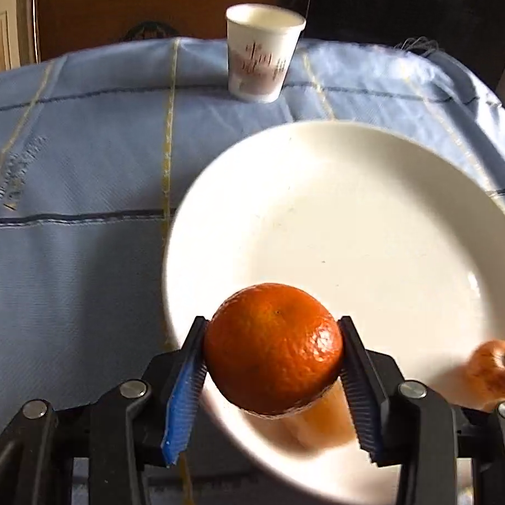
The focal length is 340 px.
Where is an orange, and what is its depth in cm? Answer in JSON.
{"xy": [272, 345], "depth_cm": 9.3}
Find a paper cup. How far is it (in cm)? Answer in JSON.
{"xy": [263, 34], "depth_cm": 25.0}
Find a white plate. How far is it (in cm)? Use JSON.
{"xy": [348, 213], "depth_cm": 23.7}
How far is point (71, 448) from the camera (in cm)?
6.1
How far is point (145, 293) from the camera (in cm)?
18.5
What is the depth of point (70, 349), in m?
0.157
